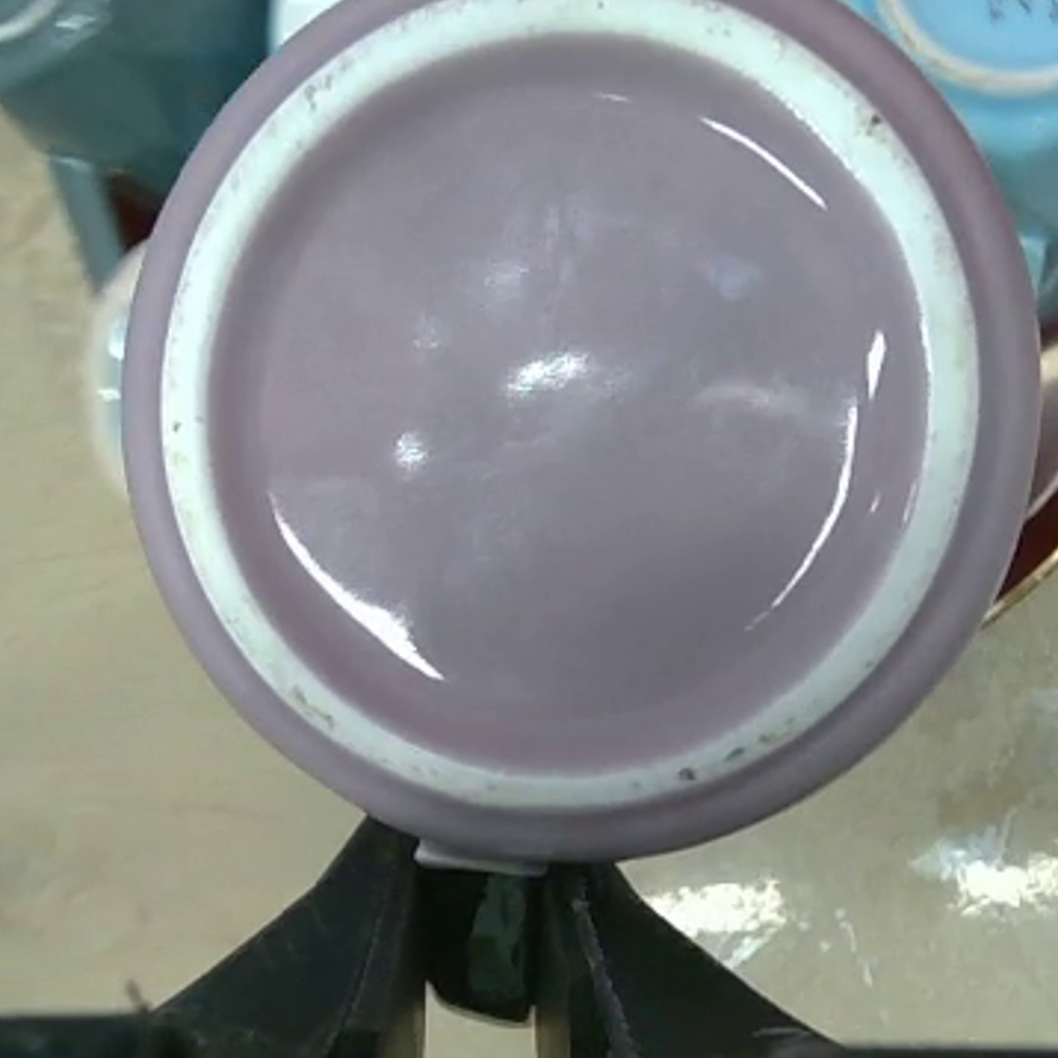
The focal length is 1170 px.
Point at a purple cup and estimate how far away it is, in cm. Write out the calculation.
Location: (580, 347)
Opposite edges: (125, 415), (1035, 415)
Size in the image = 1035 − 125 = 910 px
Real size ≈ 8.0 cm
Distance from the camera = focal length × real size / size in the image = 1170 × 8.0 / 910 = 10.3 cm
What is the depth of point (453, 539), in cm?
10.5
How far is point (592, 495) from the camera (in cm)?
10.3
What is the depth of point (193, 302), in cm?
10.3
